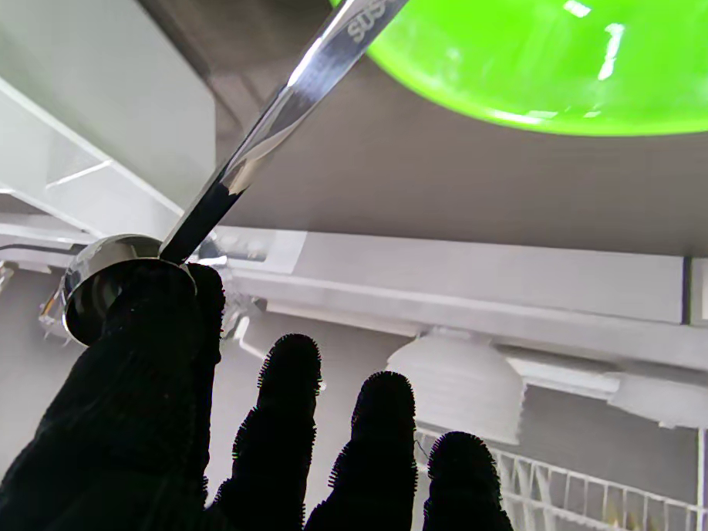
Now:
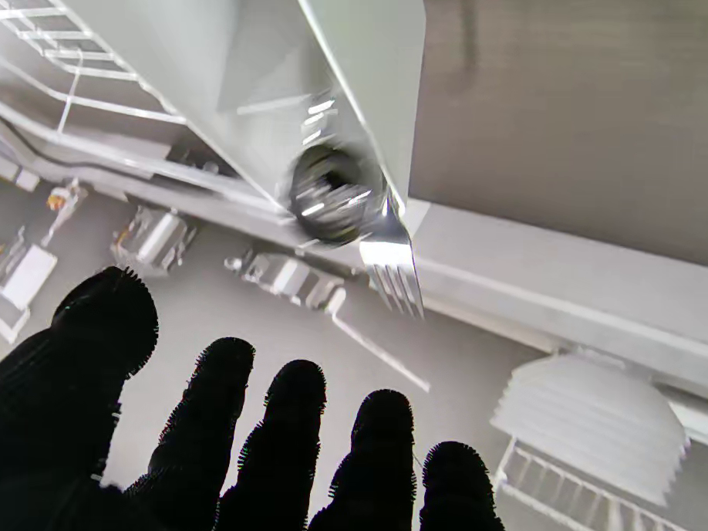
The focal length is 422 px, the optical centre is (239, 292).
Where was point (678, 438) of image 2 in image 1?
[518, 386]
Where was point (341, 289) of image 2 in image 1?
[244, 317]
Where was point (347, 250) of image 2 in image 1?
[245, 282]
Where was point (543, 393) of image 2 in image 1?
[413, 371]
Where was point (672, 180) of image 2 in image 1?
[445, 183]
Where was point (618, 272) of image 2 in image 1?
[452, 261]
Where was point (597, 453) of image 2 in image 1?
[460, 412]
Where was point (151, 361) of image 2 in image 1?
hidden
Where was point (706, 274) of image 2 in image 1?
[514, 250]
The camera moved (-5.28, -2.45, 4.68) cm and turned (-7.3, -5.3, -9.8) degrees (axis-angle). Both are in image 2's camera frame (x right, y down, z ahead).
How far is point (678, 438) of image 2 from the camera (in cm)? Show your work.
In image 1: (518, 386)
Lens distortion: too large to triangulate
Estimated depth ~ 27.3 cm
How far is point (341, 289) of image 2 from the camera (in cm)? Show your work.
In image 1: (244, 317)
Lens distortion: small
Without the rotation = (244, 317) rotated by (7.3, 5.3, 9.8) degrees = (283, 267)
Disparity in x = 283 - 341 = -58 px
Pixels from centre = 283 - 239 = 44 px
Depth = (focal length * move right - pixels from centre * move ahead) / disparity = (422 * (-5.28) - 44 * 4.68) / (-58) = (-2228.16 - 205.92) / (-58) = -2434.08 / (-58) = 42.0 cm
